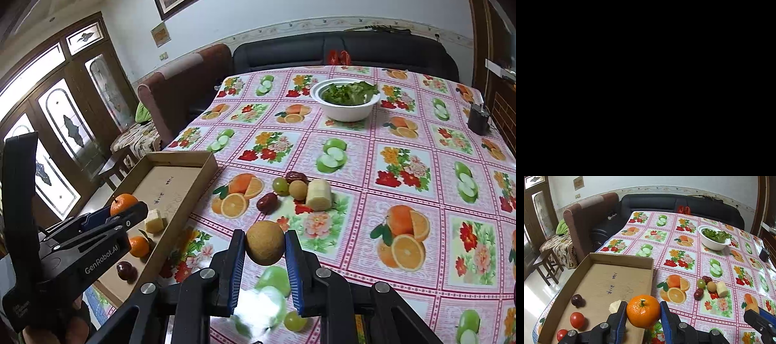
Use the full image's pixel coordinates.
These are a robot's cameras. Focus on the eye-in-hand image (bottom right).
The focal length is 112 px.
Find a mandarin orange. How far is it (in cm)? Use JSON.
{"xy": [643, 311], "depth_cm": 10.1}
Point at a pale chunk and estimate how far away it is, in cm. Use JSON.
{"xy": [615, 306], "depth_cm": 20.1}
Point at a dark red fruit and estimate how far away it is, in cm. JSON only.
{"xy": [576, 300], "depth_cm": 21.7}
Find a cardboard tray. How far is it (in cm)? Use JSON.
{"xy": [620, 259], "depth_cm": 31.2}
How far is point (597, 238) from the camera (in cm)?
127.2
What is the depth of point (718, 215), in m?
1.06
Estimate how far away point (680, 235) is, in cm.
44.7
